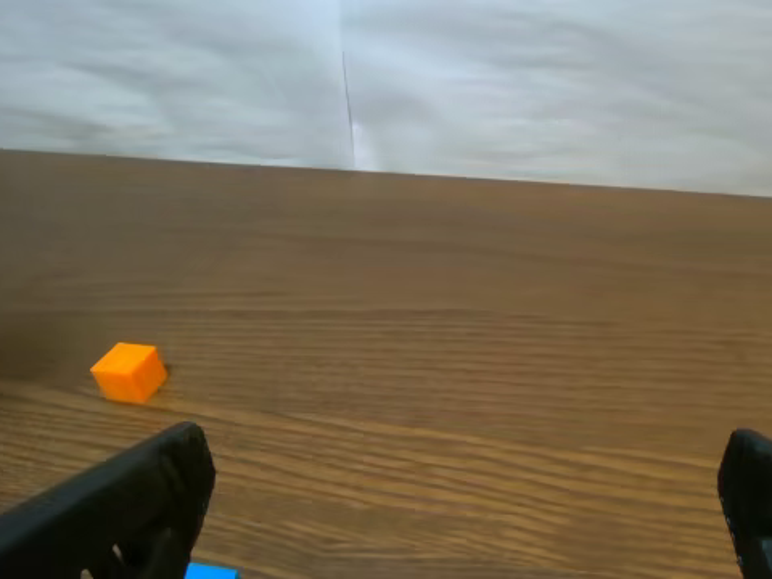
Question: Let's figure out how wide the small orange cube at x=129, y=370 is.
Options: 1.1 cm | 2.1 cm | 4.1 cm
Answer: 4.1 cm

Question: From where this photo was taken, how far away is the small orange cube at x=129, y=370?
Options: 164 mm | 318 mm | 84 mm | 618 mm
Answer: 318 mm

